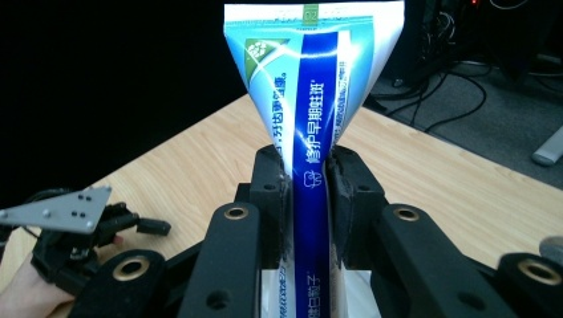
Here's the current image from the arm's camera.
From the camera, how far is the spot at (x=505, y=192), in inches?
13.6 inches

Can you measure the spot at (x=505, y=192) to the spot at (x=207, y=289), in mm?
409 millimeters

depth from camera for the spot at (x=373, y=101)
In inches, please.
60.5 inches

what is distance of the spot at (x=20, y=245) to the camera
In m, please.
0.414 meters

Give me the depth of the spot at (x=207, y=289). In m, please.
0.049 meters

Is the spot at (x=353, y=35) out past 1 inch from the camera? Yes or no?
Yes

